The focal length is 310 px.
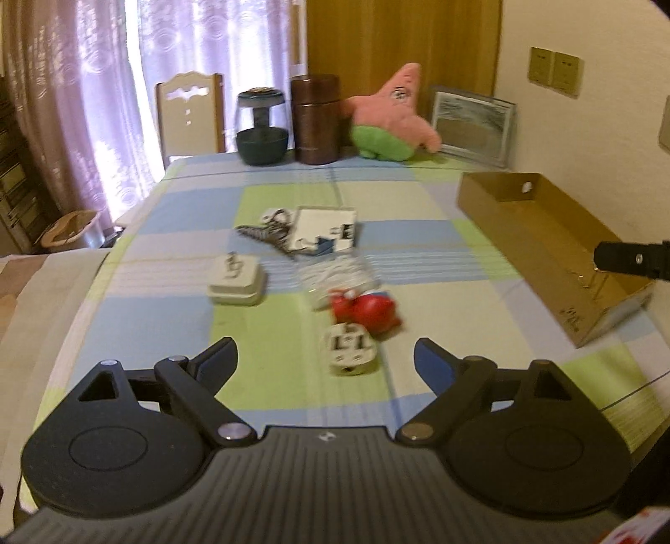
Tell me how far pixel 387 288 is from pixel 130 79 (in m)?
1.623

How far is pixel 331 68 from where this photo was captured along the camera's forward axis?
2.018 feet

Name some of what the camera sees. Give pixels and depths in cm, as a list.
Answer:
- checked worktop (175, 268): 39.3 cm
- white plug adapter (350, 348): 28.2 cm

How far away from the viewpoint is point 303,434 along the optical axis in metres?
0.059

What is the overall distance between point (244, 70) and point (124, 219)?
90.0 cm

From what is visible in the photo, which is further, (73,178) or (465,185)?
(73,178)

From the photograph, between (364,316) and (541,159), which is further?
(541,159)

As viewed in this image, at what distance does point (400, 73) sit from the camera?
598 millimetres

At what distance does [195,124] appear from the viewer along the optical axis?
3.832 ft

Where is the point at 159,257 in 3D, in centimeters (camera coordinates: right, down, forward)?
(-24.2, -1.2, 41.0)

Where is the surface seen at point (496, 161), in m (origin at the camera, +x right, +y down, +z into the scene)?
(0.415, -0.254, 0.651)

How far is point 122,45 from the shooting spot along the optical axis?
3.294 ft

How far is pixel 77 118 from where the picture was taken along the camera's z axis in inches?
46.49

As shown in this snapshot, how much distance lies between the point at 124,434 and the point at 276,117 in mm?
671

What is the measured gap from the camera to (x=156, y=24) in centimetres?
100.0

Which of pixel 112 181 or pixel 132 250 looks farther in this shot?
pixel 112 181

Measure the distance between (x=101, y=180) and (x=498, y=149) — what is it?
6.344ft

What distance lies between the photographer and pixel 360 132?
0.631m
